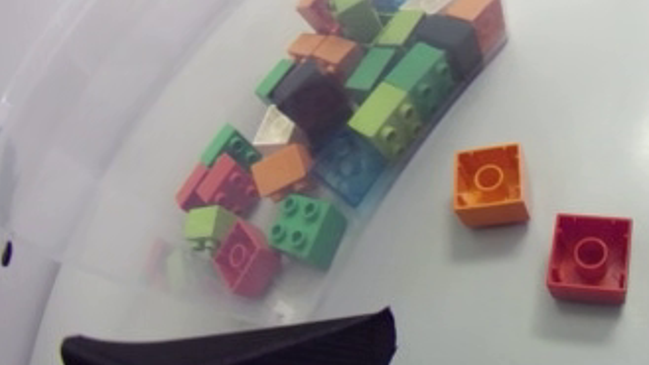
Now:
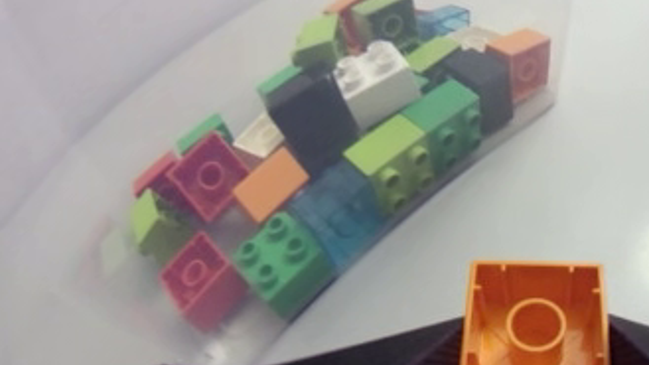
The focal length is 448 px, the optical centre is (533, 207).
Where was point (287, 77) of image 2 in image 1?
[279, 77]
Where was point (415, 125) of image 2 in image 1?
[397, 87]
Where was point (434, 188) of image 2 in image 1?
[425, 132]
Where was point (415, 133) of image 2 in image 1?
[399, 94]
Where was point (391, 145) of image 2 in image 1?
[383, 108]
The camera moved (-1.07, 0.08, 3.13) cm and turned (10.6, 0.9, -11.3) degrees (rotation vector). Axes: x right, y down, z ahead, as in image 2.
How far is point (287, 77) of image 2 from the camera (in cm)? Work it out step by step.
Match in image 1: (279, 77)
Lens distortion: too large to triangulate
Depth ≈ 10.8 cm
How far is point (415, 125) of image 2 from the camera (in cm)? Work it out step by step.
Match in image 1: (397, 87)
Lens distortion: too large to triangulate
Depth ≈ 16.6 cm
